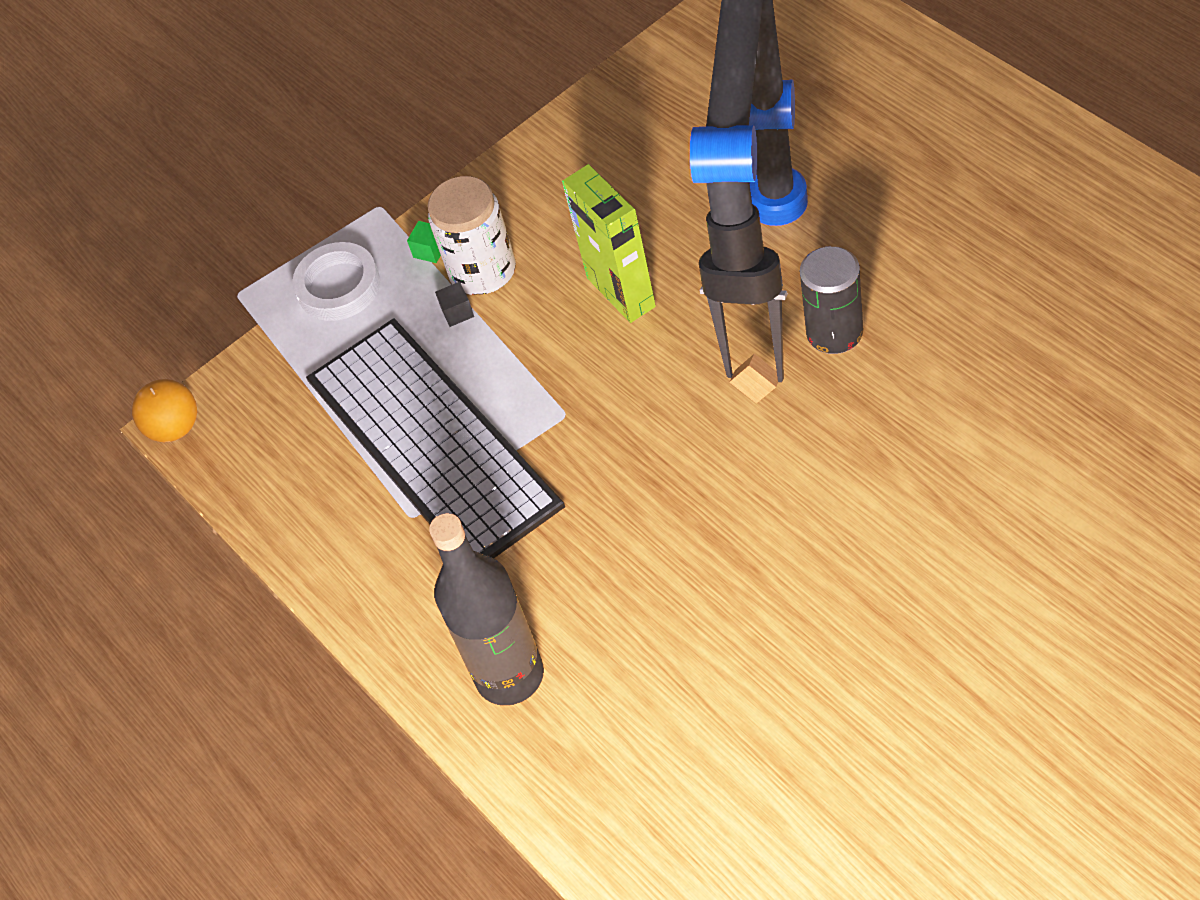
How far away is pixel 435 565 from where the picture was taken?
6.647 ft

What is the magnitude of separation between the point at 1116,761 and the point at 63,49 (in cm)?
296.1

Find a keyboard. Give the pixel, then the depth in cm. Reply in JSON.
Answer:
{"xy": [434, 440], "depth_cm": 210.4}

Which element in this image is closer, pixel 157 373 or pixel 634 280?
pixel 634 280

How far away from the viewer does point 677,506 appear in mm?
2019

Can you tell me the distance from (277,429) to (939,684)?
837mm

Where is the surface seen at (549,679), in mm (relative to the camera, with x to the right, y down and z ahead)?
(-53, 243, 1925)

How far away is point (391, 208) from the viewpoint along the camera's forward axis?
11.547 ft

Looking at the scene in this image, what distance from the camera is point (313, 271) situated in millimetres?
2283

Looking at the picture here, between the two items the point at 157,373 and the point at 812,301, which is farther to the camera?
the point at 157,373

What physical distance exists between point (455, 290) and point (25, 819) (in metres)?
1.291

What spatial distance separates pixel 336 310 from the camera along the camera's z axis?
223.1 centimetres

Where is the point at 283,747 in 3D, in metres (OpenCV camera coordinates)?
(-0.506, 0.475, 2.906)

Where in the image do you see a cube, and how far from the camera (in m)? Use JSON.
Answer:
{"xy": [423, 243], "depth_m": 2.249}

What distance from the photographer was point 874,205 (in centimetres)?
221.4

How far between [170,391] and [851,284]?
31.56 inches

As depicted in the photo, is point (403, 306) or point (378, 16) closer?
point (403, 306)

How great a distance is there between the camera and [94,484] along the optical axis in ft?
10.694

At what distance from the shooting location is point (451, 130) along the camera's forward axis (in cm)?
361.1
